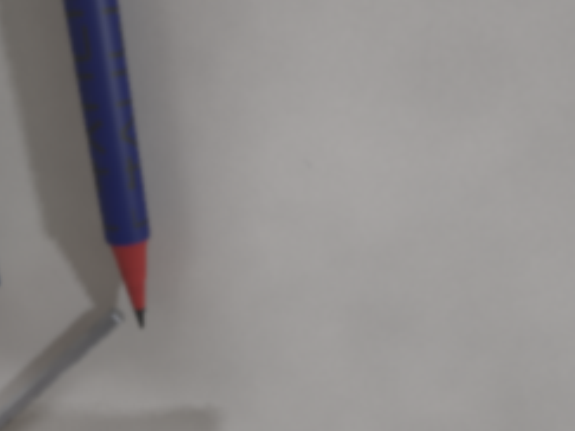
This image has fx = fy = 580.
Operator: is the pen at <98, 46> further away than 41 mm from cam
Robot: yes
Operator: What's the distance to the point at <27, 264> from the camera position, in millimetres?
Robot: 121 mm
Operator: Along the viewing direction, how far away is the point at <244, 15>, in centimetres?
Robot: 10.3 cm
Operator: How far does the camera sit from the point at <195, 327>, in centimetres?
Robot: 12.4 cm
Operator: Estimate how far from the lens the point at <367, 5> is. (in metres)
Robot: 0.102 m
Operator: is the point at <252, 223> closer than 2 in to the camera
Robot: no
